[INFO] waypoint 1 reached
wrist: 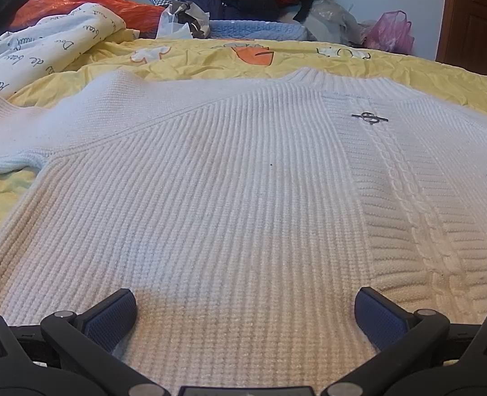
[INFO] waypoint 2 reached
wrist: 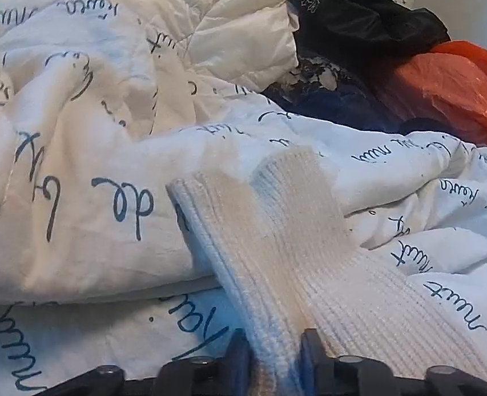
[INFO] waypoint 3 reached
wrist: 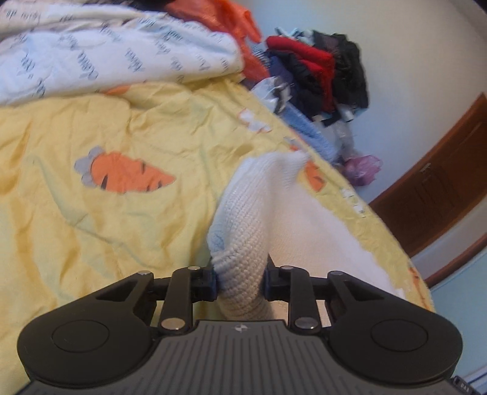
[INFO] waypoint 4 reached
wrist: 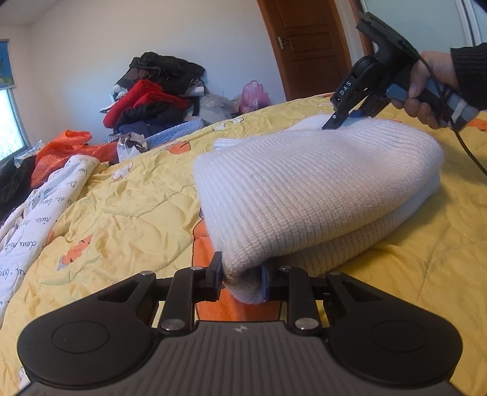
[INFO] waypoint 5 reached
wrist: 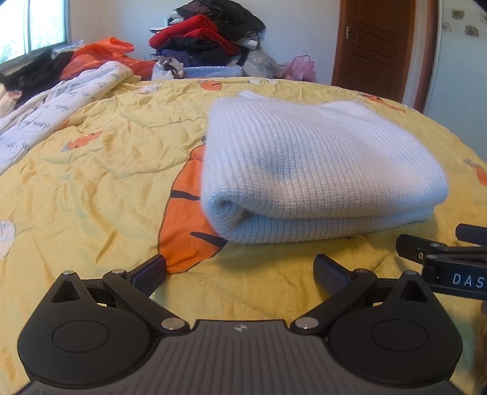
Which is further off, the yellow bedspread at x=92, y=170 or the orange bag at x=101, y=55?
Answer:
orange bag
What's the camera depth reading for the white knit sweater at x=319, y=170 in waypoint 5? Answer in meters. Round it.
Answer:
0.16
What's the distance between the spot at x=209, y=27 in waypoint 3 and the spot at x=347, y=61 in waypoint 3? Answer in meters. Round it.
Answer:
1.28
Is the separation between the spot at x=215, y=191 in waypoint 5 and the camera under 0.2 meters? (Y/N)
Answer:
Y
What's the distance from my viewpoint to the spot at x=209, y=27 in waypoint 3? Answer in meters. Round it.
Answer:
0.55
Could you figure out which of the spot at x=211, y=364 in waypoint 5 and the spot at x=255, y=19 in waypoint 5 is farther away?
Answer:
spot at x=255, y=19 in waypoint 5
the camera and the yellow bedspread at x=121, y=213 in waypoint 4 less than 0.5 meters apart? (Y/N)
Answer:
Y
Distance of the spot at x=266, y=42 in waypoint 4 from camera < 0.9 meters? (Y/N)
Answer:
N
